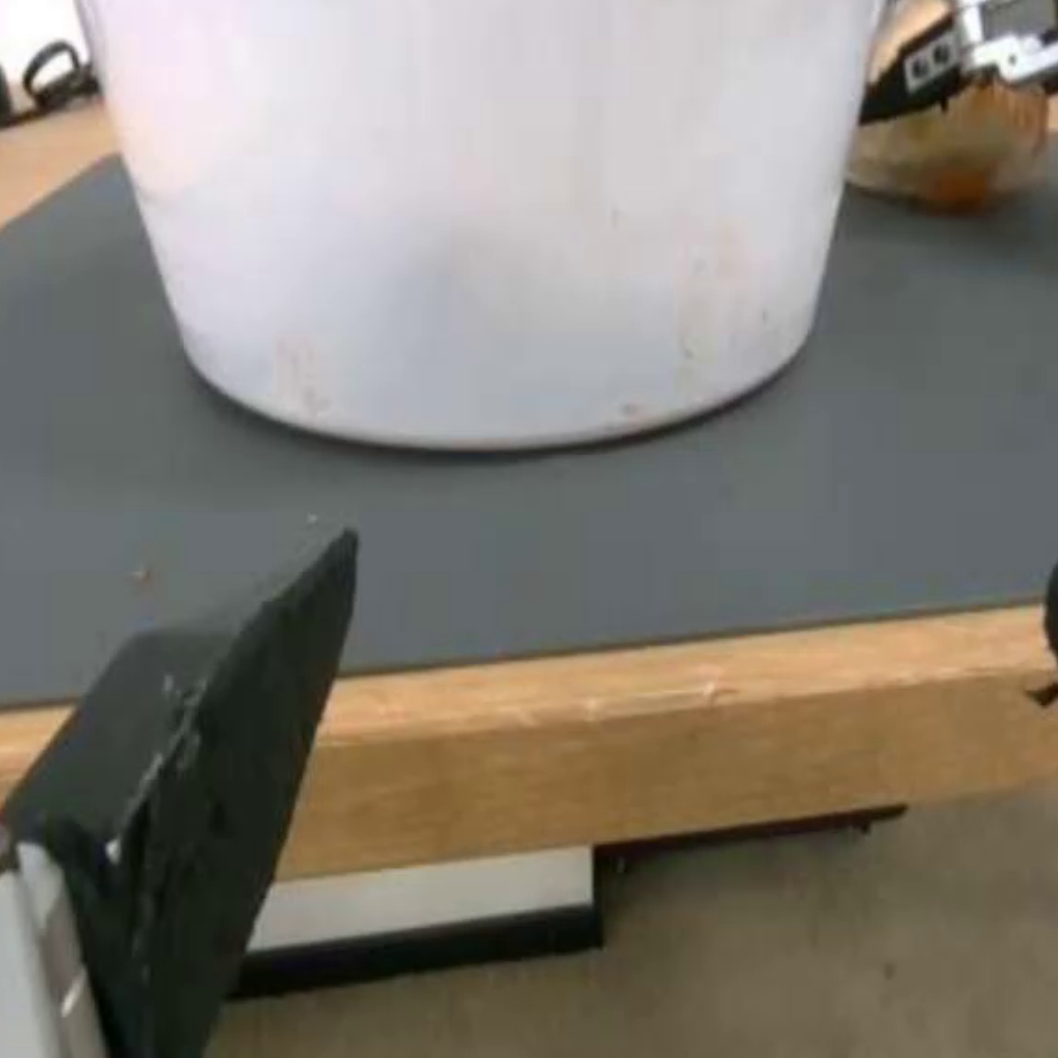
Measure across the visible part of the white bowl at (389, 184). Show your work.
Physical size: about 17.5 cm
Edge pixels: (132, 184), (841, 184)
Size in pixels = 841 - 132 = 709 px
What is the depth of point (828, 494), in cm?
21.0
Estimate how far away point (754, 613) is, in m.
0.178
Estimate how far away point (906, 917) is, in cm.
116.5
